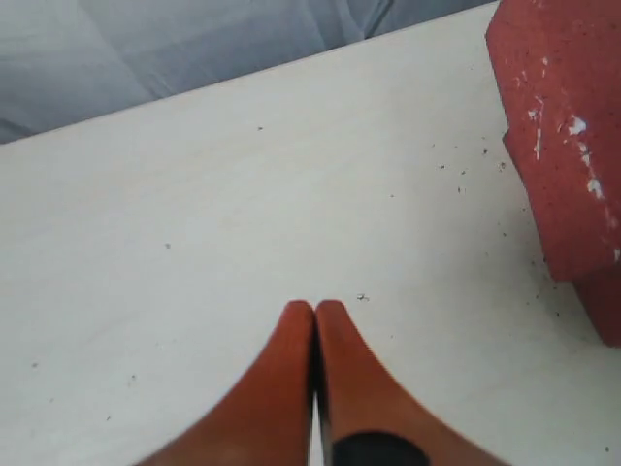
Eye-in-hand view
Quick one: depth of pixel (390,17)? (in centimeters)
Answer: ~31.0 cm
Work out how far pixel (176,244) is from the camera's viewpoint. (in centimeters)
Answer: ~25.9 cm
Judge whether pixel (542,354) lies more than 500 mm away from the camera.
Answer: no
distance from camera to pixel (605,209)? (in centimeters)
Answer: ~15.7 cm
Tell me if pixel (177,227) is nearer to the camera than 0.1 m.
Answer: no
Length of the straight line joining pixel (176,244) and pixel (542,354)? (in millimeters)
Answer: ~193 mm
